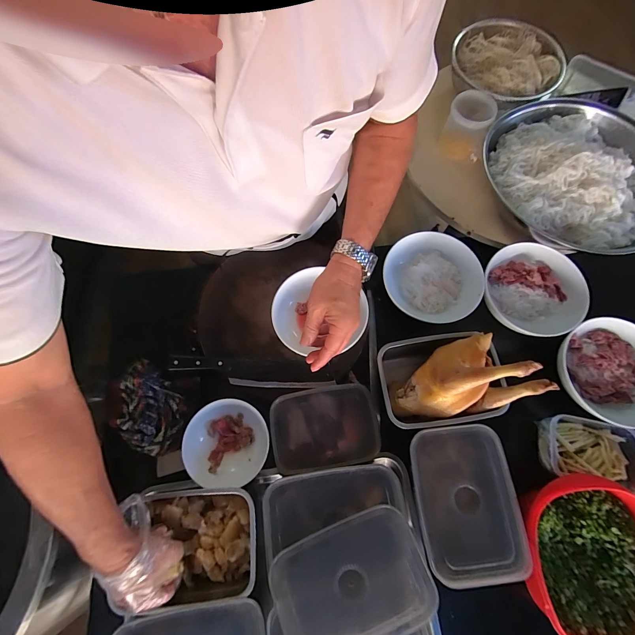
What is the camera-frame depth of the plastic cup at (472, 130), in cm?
71.4
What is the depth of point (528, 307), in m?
0.612
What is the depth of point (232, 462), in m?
0.535
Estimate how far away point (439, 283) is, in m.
0.627
